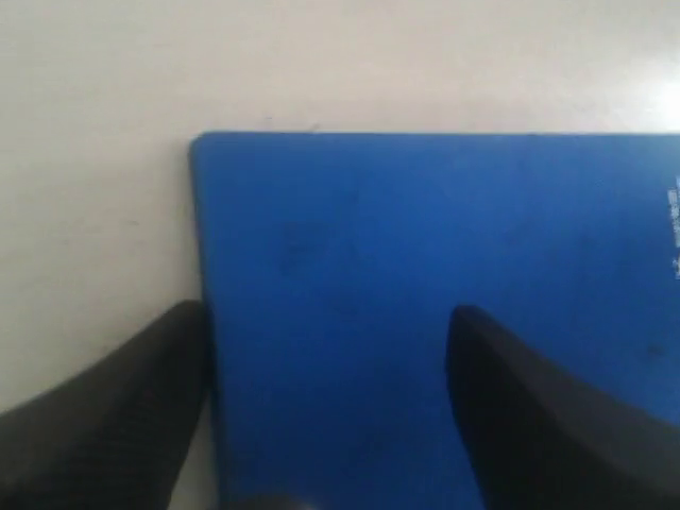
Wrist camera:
Operator: Tell me how far into the scene the spot at x=61, y=369 sits, measured from the camera. (in millimetres)
Robot: I'd estimate 123 millimeters.
Operator: Tell me how far into the scene the spot at x=80, y=424 sits, measured from the camera. (in millimetres)
Robot: Estimated at 67 millimeters.
Operator: What's the z-distance of the spot at x=259, y=466 from the camera (millimetres)?
Robot: Estimated at 124 millimeters.
Operator: Along the viewing direction, how far away is the spot at x=418, y=82 (millimetres)?
Robot: About 166 millimeters from the camera.
Operator: Which is closest to the camera between the spot at x=364, y=342 and the spot at x=404, y=95?
Robot: The spot at x=364, y=342 is nearer the lens.
Operator: Depth to the spot at x=64, y=269, please. (in millimetres)
Robot: Around 124 millimeters.
Operator: Let me check the distance from the spot at x=80, y=424 to the spot at x=404, y=95. (in millimetres)
Robot: Looks like 129 millimeters.
